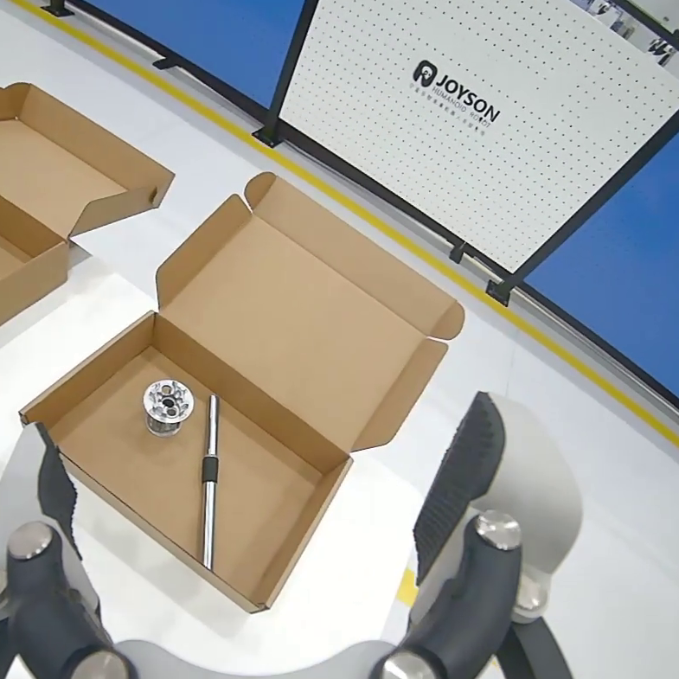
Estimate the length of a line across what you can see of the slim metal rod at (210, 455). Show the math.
Physical size ≈ 19.9 cm
Opposite edges: (204, 565), (214, 393)
Apparent size = √((214 - 204)² + (565 - 393)²) = 172 px
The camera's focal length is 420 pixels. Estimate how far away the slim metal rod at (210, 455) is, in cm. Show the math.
Distance = focal length × physical size / apparent size = 420 × 19.9 / 172 = 48.6 cm
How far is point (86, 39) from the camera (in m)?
1.653
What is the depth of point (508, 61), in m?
1.275
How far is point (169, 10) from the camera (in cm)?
156.7
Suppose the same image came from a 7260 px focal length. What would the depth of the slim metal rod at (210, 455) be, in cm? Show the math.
Distance = focal length × physical size / apparent size = 7260 × 19.9 / 172 = 840.0 cm
